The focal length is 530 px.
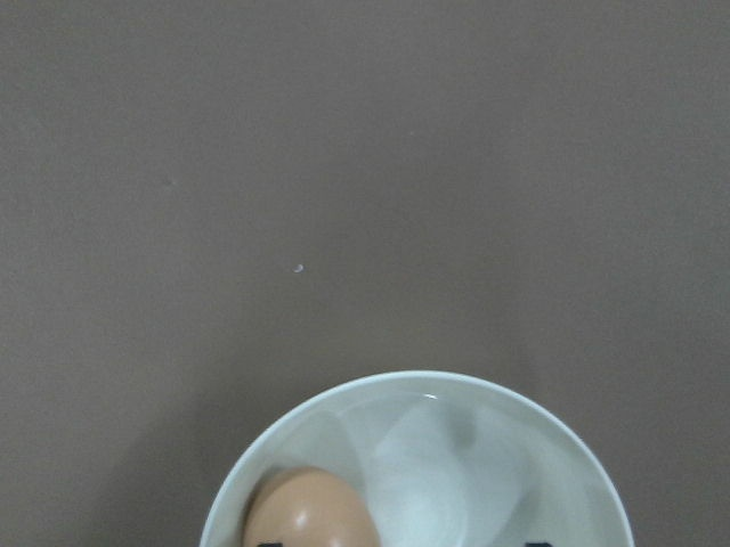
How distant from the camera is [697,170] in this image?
187 mm

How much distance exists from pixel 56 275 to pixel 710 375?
232 mm

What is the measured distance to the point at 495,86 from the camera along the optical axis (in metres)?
0.18

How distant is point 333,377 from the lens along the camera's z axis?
0.18m

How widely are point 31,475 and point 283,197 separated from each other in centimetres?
13.0

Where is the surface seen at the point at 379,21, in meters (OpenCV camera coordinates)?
(0.005, -0.088, 0.183)

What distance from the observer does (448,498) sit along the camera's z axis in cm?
18.3

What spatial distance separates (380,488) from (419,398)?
0.03 metres

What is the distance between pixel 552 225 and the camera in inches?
7.33

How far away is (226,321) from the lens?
0.602 feet

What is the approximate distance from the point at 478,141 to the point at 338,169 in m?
0.05

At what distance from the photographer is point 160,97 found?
0.18 m

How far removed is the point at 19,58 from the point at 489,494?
8.62 inches

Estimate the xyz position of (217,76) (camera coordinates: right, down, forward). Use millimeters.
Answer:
(-51, -69, 182)

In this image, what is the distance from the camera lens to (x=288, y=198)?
0.602ft

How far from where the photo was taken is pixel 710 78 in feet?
0.61

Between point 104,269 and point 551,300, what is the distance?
0.15 meters

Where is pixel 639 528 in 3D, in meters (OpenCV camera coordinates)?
(0.098, 0.090, 0.190)
